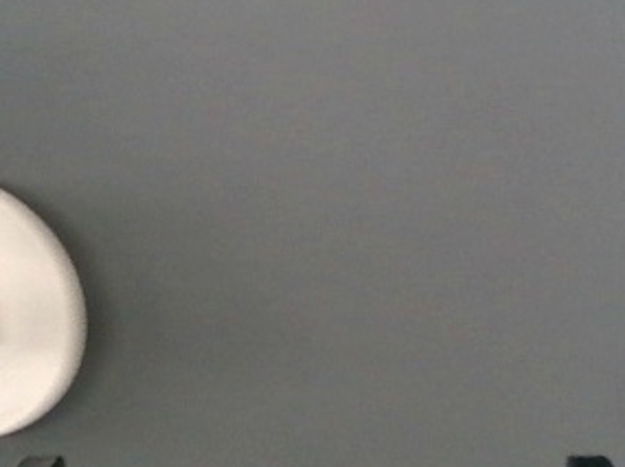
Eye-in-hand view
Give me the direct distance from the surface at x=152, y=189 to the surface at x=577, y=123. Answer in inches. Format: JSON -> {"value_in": 11.2}
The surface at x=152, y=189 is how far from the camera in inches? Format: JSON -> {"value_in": 22.8}
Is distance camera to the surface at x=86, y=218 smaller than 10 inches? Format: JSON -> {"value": false}
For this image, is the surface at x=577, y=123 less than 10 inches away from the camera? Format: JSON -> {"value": false}
